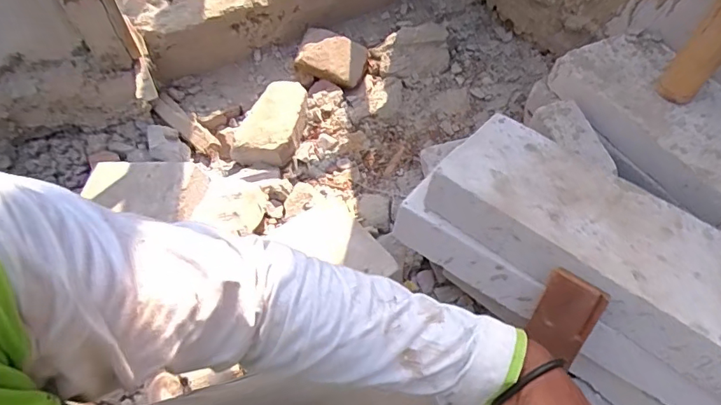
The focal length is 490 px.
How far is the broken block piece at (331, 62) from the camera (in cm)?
115.9
